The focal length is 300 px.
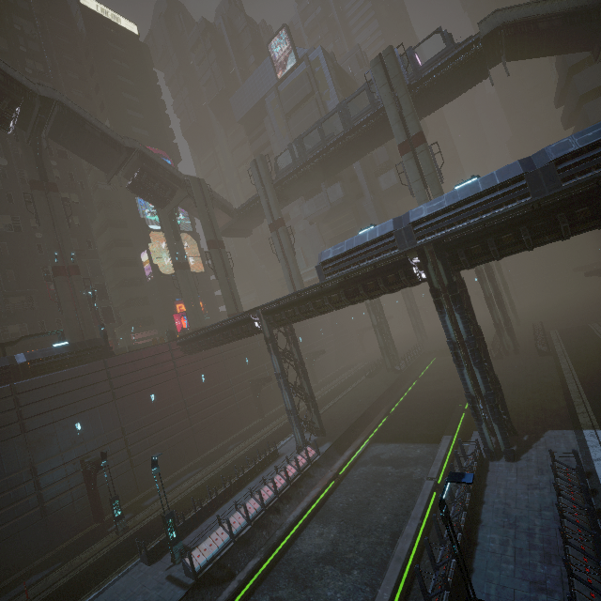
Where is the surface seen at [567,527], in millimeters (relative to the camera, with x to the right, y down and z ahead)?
(9113, 7736, 10250)

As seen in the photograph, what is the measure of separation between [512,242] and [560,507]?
34.9 ft

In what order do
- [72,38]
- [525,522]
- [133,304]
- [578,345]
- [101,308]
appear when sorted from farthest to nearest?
[72,38]
[133,304]
[101,308]
[578,345]
[525,522]

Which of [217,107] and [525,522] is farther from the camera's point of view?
[217,107]

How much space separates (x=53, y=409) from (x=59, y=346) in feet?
16.8

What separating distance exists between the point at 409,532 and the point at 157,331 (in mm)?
40664

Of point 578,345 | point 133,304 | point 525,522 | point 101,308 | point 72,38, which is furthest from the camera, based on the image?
point 72,38

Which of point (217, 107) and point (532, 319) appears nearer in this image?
point (532, 319)

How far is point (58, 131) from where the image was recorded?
1178 inches

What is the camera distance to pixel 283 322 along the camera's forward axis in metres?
23.2

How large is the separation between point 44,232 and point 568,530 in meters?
41.7

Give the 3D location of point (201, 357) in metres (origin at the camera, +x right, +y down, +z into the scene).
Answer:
(-11.04, 6.33, 33.50)

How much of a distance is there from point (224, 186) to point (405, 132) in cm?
5982

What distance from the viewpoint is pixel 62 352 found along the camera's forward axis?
81.3 ft

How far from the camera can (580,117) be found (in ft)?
100

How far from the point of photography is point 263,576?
47.1 feet

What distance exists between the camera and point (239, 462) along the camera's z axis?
25938 millimetres

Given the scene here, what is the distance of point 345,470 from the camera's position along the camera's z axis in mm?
21266

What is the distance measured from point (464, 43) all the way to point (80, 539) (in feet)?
156

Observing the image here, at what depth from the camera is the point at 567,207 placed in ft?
41.4

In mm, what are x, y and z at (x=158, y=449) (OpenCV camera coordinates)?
(-13086, 13691, 27641)

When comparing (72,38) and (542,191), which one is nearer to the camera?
(542,191)

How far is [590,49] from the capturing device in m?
23.3
